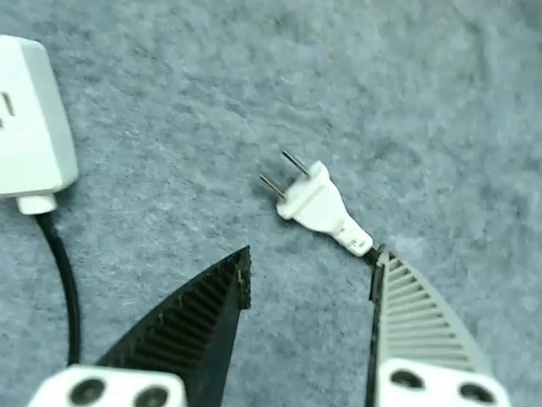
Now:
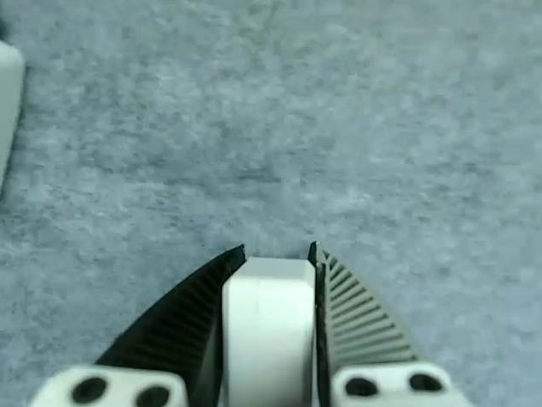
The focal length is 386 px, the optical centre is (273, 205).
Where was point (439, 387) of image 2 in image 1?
on the gripper
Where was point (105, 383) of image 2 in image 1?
on the gripper
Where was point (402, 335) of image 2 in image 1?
on the gripper
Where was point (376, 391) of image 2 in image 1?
on the gripper
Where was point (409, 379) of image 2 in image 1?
on the gripper
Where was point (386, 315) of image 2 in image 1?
on the gripper
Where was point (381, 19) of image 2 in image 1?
out of view
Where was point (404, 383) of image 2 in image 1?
on the gripper
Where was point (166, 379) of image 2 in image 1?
on the gripper
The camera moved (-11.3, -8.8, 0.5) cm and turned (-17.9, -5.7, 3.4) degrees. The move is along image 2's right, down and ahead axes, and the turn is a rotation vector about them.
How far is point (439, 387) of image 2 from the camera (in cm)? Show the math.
Same point in image 1: it moves with the camera, so can't triangulate
Estimated depth ≈ 7.5 cm
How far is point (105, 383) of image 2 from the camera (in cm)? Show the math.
Same point in image 1: it moves with the camera, so can't triangulate
Estimated depth ≈ 7.4 cm
